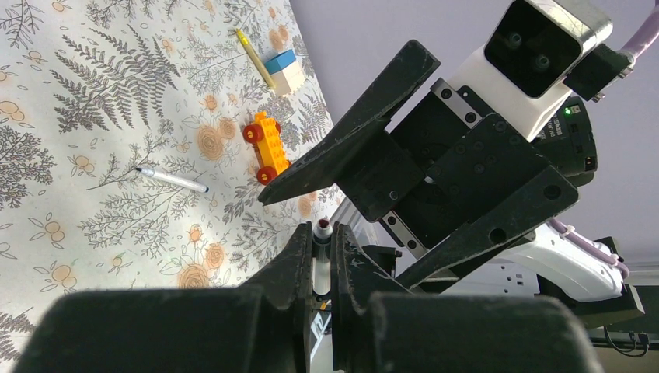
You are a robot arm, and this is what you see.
- camera-to-orange toy brick car distance: 487 mm
- the orange toy brick car horizontal side vs hand: left
